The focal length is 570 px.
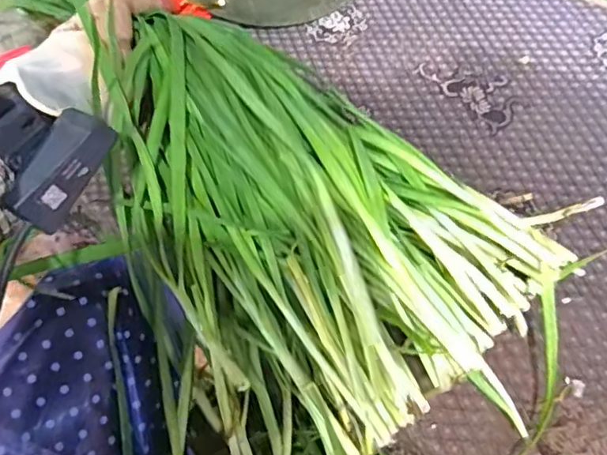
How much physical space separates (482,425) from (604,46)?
35.9 centimetres

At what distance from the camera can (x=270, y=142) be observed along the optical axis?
35.6 cm

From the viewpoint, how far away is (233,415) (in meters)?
0.329

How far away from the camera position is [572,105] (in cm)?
48.4

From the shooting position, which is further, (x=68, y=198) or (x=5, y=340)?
(x=5, y=340)

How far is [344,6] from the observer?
0.560 m

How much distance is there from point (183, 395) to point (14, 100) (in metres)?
0.212

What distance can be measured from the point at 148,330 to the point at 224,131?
0.483 feet

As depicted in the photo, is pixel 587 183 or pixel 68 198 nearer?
pixel 68 198

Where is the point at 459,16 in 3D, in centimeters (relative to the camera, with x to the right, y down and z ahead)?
(14.6, -19.9, 54.7)

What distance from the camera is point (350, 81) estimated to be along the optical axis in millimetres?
512

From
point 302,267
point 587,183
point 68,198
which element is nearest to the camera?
point 68,198

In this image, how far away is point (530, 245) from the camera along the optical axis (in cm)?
34.8

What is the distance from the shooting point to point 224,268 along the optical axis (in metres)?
0.354

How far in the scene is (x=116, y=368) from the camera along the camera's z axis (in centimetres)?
36.7

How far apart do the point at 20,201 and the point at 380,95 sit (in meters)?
0.317

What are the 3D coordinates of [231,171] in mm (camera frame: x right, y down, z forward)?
(-46, -35, 359)

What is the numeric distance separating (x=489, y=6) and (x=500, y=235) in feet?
0.973

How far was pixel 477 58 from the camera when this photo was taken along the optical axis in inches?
20.35

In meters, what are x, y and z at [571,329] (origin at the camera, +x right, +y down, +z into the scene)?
(0.177, 0.068, 0.386)

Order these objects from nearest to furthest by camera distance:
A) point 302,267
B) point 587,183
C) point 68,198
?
point 68,198
point 302,267
point 587,183

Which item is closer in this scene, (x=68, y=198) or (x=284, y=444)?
(x=68, y=198)
